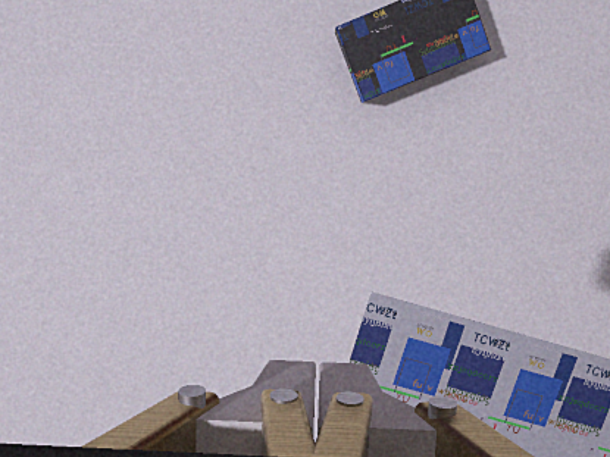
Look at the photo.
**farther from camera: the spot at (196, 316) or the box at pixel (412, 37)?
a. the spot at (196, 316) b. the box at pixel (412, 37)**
a. the spot at (196, 316)

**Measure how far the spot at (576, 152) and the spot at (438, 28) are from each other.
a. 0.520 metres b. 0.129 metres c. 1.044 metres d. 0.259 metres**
b. 0.129 metres

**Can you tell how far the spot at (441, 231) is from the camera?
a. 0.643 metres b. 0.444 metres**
b. 0.444 metres

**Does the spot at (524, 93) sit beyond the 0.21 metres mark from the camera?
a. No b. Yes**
b. Yes

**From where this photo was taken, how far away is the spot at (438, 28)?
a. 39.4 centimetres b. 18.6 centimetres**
a. 39.4 centimetres

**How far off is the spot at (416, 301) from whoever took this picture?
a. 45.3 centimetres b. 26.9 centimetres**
a. 45.3 centimetres

